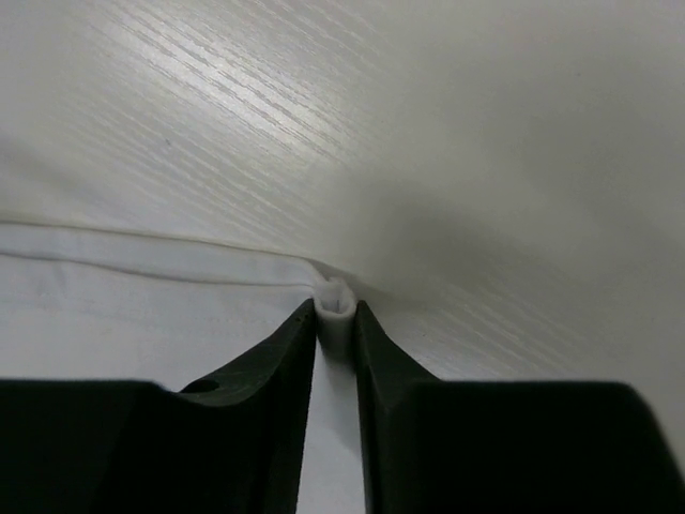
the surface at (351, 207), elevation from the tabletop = 0 cm
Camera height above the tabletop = 14 cm
